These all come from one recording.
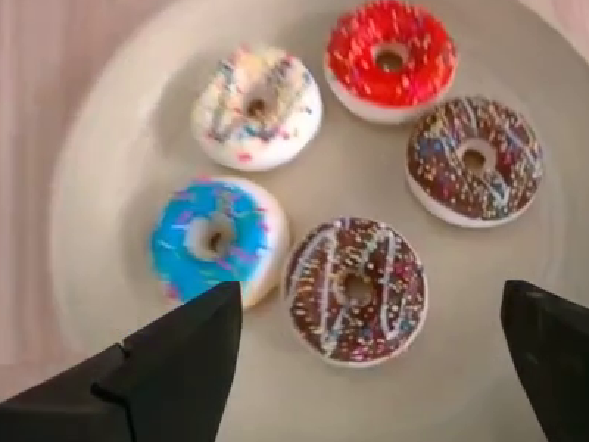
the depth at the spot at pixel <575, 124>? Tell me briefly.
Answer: Its depth is about 16.0cm.
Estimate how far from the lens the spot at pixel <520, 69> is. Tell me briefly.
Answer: Roughly 16.9cm from the viewpoint.
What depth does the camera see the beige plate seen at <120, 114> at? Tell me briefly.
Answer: Roughly 18.1cm from the viewpoint.
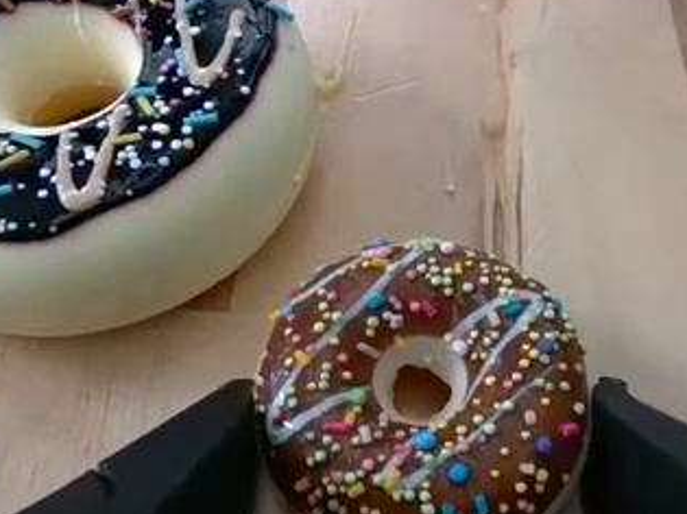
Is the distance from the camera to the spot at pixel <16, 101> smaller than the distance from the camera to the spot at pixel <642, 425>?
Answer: No
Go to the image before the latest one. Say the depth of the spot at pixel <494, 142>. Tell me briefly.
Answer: The spot at pixel <494, 142> sits about 16.2cm away.
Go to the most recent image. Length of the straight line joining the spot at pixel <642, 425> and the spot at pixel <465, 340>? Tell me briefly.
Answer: roughly 2.5cm
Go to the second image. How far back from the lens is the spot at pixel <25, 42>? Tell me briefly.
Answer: Somewhere near 12.2cm.
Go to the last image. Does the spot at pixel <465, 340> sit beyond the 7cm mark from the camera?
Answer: Yes
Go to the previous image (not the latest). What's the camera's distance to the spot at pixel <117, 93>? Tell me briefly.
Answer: The spot at pixel <117, 93> sits about 18.1cm away.
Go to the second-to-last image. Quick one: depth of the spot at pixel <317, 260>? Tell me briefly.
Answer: The depth is 15.6cm.
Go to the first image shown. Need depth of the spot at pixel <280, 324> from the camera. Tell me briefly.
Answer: About 16.9cm from the camera.
